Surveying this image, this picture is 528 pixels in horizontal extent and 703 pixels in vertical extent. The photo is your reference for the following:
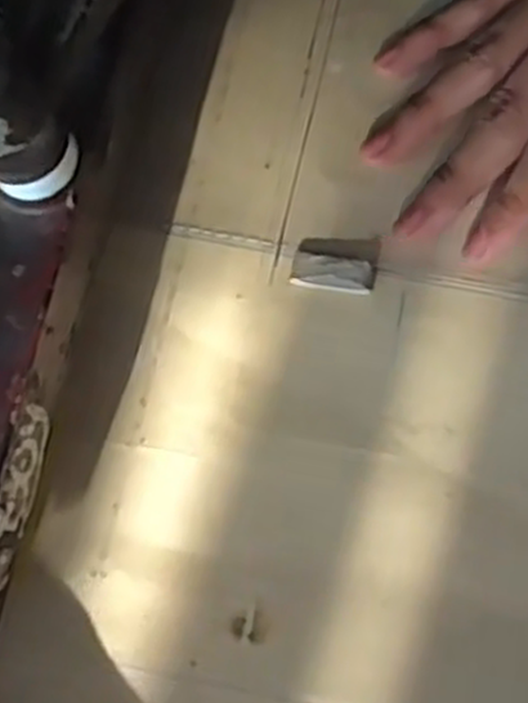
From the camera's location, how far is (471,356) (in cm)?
29.1

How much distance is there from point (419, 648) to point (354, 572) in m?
0.027

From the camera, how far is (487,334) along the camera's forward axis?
0.291m

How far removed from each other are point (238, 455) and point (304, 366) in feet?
0.110

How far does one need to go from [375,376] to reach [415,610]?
0.069m

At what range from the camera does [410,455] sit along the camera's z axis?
0.287 meters

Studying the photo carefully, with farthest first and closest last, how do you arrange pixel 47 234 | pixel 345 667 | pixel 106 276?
pixel 106 276 → pixel 345 667 → pixel 47 234

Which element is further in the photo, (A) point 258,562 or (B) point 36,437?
(A) point 258,562

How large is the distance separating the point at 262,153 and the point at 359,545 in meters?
0.129

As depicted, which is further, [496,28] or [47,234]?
[496,28]

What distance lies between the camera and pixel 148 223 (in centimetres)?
31.0

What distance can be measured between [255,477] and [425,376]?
0.060m

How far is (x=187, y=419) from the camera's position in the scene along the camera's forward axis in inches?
11.62

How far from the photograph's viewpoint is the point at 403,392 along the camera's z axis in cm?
29.1

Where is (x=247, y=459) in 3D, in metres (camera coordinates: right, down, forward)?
(-0.005, 0.032, 0.291)

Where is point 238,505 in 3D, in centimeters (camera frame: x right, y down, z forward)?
(-0.7, 4.5, 28.9)

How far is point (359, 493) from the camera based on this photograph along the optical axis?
0.287 m

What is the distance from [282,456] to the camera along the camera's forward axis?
29.0 centimetres

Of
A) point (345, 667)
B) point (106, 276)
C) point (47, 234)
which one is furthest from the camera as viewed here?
point (106, 276)

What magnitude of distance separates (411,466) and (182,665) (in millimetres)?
86

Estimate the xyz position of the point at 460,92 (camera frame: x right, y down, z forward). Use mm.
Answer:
(62, -81, 290)

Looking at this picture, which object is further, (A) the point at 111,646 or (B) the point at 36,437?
(A) the point at 111,646

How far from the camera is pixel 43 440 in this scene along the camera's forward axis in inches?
10.10
